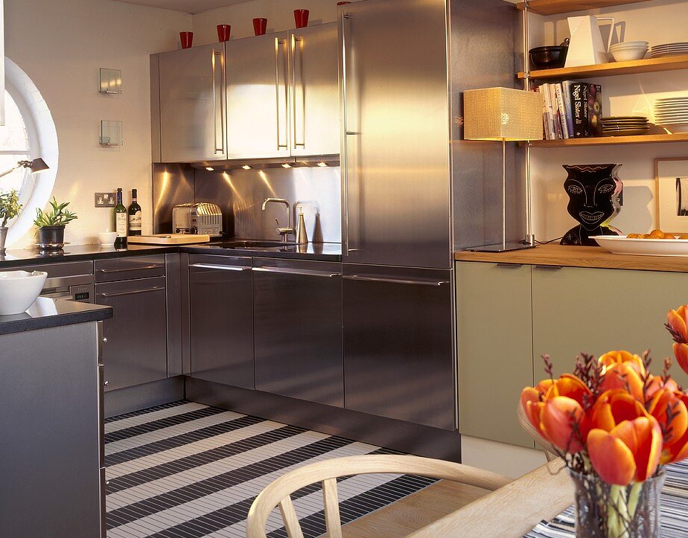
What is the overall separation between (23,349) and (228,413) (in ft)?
8.53

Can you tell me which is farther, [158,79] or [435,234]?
[158,79]

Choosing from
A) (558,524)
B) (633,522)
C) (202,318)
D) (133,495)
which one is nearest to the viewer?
(633,522)

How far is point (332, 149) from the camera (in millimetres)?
4636

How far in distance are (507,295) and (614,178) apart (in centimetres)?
78

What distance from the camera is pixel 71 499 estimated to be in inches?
102

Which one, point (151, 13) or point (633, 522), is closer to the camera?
point (633, 522)

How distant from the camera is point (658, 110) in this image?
12.3ft

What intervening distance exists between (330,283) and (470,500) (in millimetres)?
1357

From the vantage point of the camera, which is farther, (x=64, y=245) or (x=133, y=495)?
(x=64, y=245)

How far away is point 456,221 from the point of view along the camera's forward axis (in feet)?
12.7

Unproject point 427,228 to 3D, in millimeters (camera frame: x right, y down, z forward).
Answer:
(389, -187, 3928)

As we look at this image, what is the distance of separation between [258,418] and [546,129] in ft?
7.41

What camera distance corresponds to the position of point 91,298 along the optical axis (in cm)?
464

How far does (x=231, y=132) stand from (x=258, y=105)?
29 cm

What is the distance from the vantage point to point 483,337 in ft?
12.6

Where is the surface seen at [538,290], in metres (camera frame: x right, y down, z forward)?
(0.84, 0.09, 3.66)

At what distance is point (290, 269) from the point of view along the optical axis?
4.55m

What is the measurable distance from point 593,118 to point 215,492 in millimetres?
2453

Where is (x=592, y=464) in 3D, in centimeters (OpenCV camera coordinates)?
(23, 18, 78)

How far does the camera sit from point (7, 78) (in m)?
5.04

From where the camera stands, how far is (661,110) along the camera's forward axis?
3720mm

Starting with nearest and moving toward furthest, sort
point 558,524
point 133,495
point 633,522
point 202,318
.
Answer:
point 633,522
point 558,524
point 133,495
point 202,318
